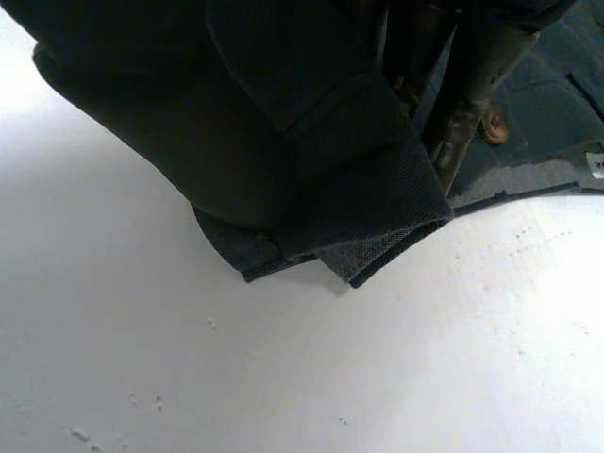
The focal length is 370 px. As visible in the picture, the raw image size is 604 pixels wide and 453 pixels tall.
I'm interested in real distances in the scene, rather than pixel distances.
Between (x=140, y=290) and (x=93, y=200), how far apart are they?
3.3cm

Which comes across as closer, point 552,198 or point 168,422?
point 168,422

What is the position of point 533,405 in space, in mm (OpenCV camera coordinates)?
(98, 76, 153)

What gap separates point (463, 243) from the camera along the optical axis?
0.16m

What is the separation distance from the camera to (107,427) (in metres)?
0.11

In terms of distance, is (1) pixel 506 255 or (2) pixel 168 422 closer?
(2) pixel 168 422

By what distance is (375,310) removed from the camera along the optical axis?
0.463 feet

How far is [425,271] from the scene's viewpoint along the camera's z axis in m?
0.15

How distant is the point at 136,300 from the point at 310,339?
5.9cm

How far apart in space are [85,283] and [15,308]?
0.02 metres

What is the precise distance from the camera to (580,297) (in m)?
0.18

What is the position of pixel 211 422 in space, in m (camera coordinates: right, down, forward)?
(-0.027, 0.063, 0.116)

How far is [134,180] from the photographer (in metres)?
0.13

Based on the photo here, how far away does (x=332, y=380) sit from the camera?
0.424ft

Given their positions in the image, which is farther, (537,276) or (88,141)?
(537,276)

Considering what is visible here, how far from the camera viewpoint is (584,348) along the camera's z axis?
0.17 m

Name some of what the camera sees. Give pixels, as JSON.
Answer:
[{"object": "shorts", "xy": [283, 114]}]

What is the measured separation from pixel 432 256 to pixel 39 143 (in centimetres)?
15.1
